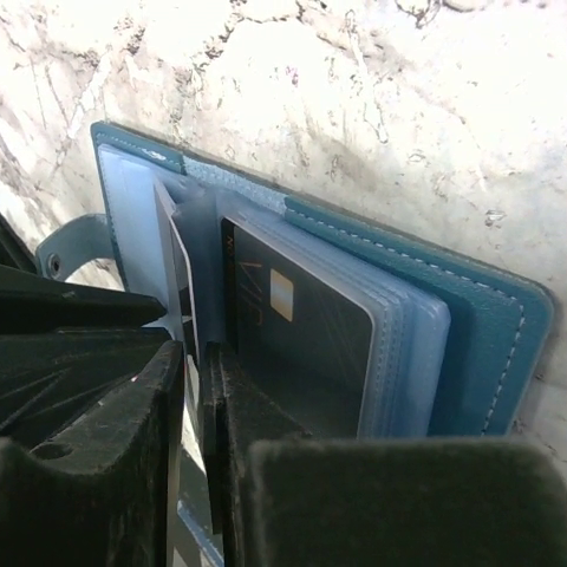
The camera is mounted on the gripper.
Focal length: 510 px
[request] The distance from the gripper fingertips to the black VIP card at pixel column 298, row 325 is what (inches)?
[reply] 1.6
